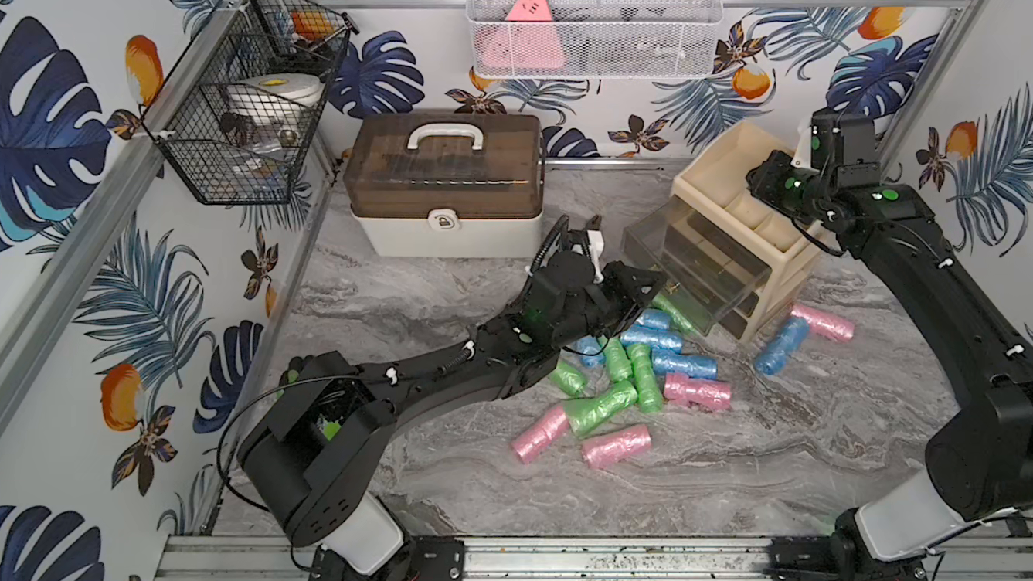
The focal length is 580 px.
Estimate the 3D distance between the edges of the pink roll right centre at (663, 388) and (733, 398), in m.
0.108
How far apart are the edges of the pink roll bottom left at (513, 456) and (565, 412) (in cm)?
9.8
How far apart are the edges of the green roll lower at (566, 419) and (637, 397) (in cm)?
11.6
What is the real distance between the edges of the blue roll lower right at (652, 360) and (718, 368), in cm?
10.5
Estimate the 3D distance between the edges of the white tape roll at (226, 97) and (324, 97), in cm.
12.6
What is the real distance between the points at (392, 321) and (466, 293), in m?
0.134
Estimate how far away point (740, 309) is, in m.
0.917
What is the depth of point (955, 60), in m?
1.024
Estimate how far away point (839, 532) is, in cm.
68.4
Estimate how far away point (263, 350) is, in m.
1.020
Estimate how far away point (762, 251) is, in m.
0.792
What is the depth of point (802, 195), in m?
0.711
